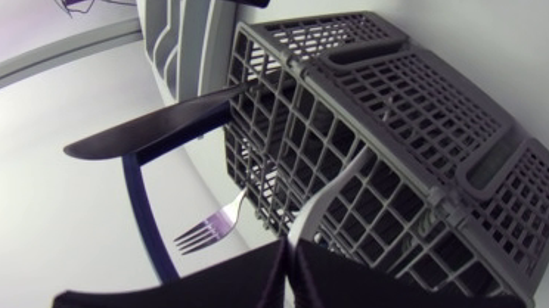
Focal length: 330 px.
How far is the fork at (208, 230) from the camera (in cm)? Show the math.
Physical span ≈ 6.3 cm
Endpoints: (181, 251), (240, 208)
Span in pixels = √((240 − 181)² + (251 − 208)²) = 73 px
Distance from the camera = focal length × physical span ÷ span in pixels = 330 × 6.3 ÷ 73 = 28.5 cm
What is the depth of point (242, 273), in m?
0.071
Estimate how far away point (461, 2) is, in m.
0.186
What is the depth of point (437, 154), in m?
0.146
